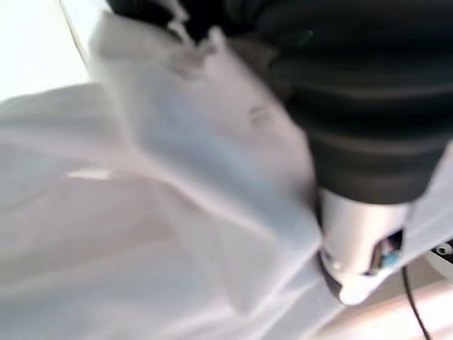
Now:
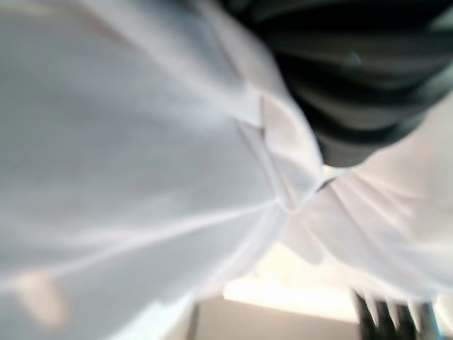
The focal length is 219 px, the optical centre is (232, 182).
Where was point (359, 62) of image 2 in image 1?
moved
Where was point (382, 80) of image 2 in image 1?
moved
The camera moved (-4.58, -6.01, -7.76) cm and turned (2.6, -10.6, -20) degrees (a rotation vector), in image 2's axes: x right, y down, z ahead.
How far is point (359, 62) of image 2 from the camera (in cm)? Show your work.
In image 1: it moved, so can't triangulate
Depth by eye ≈ 5.1 cm
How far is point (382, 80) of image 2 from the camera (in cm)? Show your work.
In image 1: it moved, so can't triangulate
Depth by eye ≈ 5.2 cm
